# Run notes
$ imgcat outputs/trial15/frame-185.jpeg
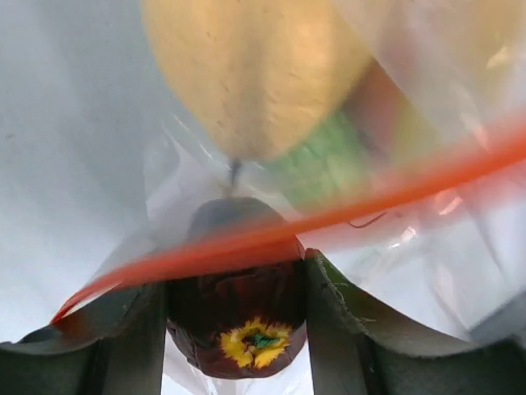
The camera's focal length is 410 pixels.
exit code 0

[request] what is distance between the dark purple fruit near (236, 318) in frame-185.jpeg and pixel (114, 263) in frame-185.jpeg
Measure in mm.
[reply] 102 mm
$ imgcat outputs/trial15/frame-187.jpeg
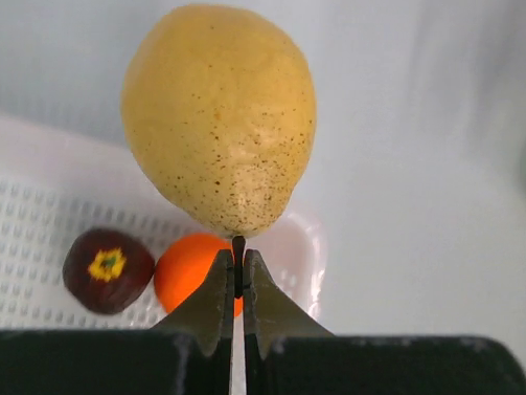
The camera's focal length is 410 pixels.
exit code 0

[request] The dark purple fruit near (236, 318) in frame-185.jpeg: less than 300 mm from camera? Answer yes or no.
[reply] yes
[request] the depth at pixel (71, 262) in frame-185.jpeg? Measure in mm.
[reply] 186 mm
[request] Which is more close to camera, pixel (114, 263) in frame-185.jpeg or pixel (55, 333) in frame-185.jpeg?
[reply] pixel (55, 333) in frame-185.jpeg
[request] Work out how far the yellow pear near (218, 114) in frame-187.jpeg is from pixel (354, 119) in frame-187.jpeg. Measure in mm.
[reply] 260 mm
